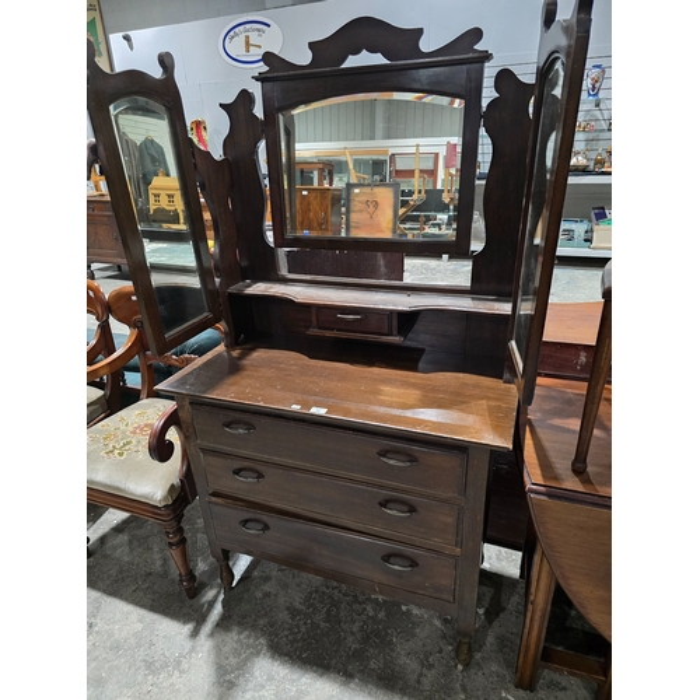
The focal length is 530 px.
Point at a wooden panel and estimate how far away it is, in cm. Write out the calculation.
Location: (357, 395)
Edge pixels: (161, 384), (514, 417)
Apparent size = √((514 − 161)² + (417 − 384)²) = 355 px
Real size ≈ 91.3 cm
Depth = focal length × real size ÷ apparent size = 530 × 91.3 ÷ 355 = 136.3 cm
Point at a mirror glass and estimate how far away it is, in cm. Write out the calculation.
Location: (539, 205)
Edge pixels: (520, 361), (556, 59)
Apparent size = √((556 − 520)² + (361 − 59)²) = 304 px
Real size ≈ 66.1 cm
Depth = focal length × real size ÷ apparent size = 530 × 66.1 ÷ 304 = 115.2 cm
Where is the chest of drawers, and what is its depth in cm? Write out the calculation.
Location: (347, 471)
Edge pixels: (160, 387), (482, 518)
Apparent size = √((482 − 160)² + (518 − 387)²) = 348 px
Real size ≈ 90.7 cm
Depth = focal length × real size ÷ apparent size = 530 × 90.7 ÷ 348 = 138.1 cm
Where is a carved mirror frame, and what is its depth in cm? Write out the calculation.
Location: (126, 207)
Edge pixels: (90, 42), (182, 342)
Apparent size = √((182 − 90)² + (342 − 42)²) = 314 px
Real size ≈ 78.0 cm
Depth = focal length × real size ÷ apparent size = 530 × 78.0 ÷ 314 = 131.7 cm
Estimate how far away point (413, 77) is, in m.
1.324
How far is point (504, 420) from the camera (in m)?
1.242
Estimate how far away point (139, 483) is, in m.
1.593
